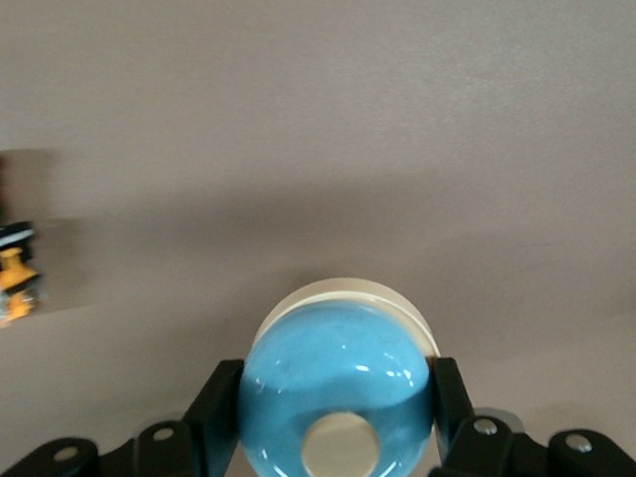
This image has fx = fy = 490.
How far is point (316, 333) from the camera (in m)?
0.136
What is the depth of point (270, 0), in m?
0.218
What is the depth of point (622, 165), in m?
0.229
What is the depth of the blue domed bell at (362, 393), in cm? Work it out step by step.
Real size ≈ 5.5 cm
Edge pixels: (239, 383), (432, 400)
Size in pixels = √((432 − 239)² + (400 − 383)²) = 194 px
Depth = focal length × real size / size in pixels = 490 × 5.5 / 194 = 13.9 cm
